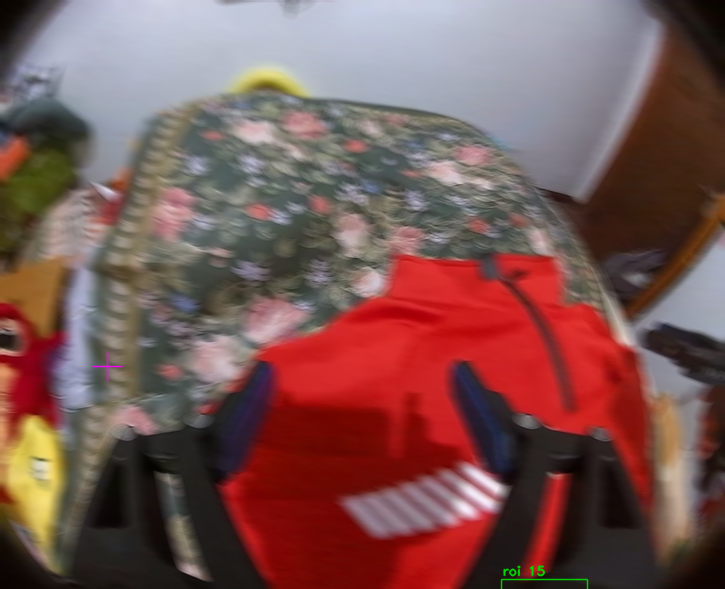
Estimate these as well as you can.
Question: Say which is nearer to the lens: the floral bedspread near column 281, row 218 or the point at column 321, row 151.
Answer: the floral bedspread near column 281, row 218

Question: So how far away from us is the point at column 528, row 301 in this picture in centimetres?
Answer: around 22.7 cm

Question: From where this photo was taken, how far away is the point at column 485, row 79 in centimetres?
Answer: around 88.4 cm

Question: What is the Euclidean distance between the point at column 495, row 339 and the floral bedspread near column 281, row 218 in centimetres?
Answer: around 21.7 cm

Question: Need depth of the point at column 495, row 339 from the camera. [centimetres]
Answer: around 19.8 cm

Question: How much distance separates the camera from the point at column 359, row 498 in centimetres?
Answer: around 14.7 cm

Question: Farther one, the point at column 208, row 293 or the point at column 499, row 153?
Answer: the point at column 499, row 153

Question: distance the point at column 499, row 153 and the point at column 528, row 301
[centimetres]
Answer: around 28.3 cm

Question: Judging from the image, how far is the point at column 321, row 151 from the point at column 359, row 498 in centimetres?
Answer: around 34.9 cm

